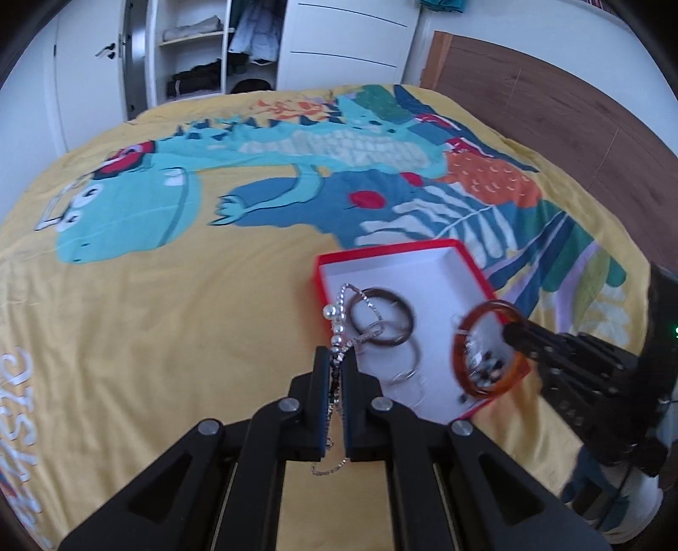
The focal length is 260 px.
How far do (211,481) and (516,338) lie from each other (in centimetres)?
20.3

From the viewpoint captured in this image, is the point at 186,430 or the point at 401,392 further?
the point at 401,392

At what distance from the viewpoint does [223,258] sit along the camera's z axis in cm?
29.7

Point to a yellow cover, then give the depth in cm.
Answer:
[170, 318], 24.0 cm

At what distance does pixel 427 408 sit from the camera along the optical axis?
22.9 cm

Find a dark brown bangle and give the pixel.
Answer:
[382, 316]

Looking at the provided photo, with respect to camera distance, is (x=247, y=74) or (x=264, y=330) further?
(x=247, y=74)

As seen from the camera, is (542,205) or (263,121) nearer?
(542,205)

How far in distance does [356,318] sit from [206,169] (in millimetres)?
396

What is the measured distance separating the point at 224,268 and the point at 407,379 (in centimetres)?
23.9

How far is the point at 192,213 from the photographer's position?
0.340 m

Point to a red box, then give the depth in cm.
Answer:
(468,261), 31.9 cm

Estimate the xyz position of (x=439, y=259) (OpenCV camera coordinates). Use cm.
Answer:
(14.8, -3.7, 34.9)

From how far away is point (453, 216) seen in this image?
0.427 metres

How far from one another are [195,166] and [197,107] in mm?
503

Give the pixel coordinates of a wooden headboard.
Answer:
[551,106]

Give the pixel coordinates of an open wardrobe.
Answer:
[204, 51]

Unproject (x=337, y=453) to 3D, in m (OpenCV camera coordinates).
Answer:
(0.002, 0.146, 0.193)

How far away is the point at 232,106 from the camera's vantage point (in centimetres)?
68.8

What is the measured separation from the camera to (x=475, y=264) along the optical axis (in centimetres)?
30.9

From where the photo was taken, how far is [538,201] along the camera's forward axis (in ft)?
1.345

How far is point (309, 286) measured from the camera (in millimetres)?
290
